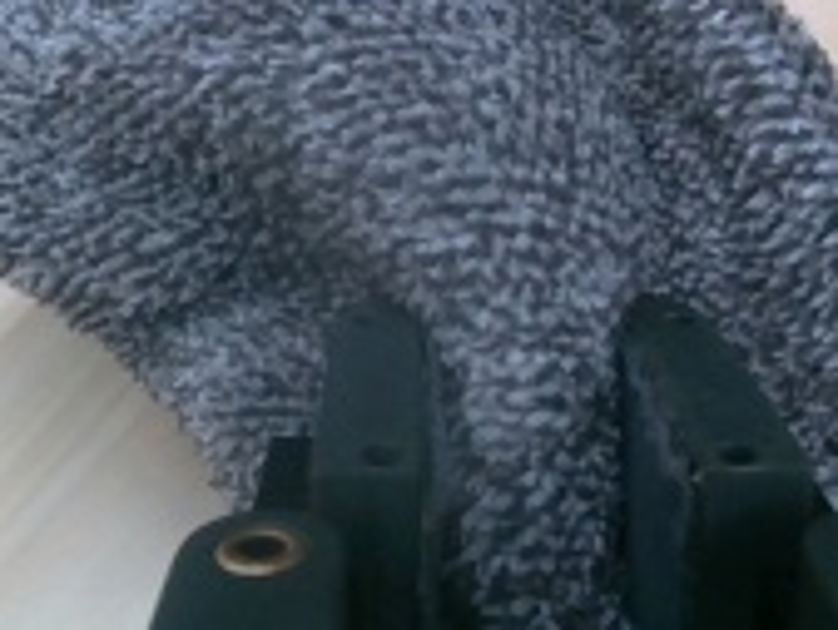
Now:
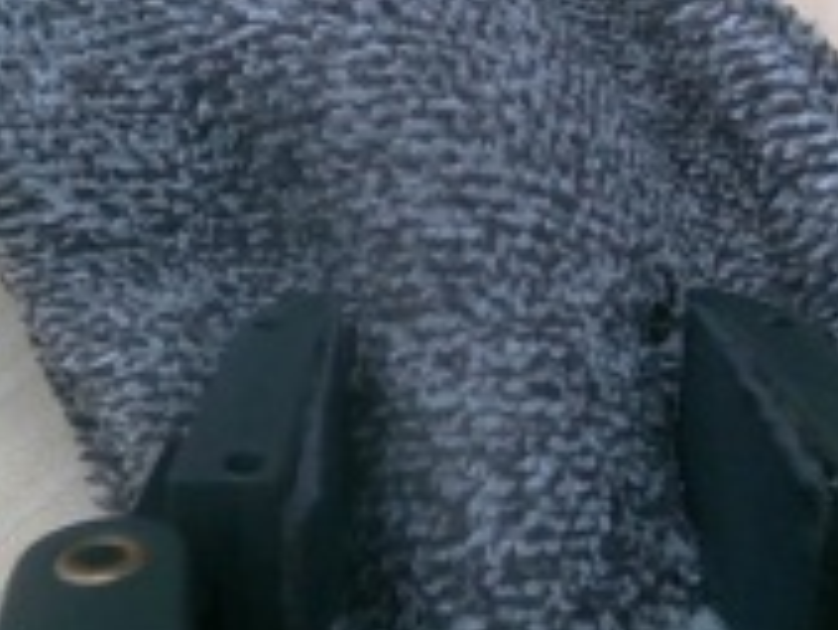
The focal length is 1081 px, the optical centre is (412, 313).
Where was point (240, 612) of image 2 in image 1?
on the gripper
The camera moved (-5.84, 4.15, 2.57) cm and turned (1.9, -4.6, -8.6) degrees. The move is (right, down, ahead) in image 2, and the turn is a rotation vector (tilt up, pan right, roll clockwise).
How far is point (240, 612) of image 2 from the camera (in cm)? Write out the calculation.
In image 1: it moves with the camera, so can't triangulate
Estimated depth: about 7.2 cm
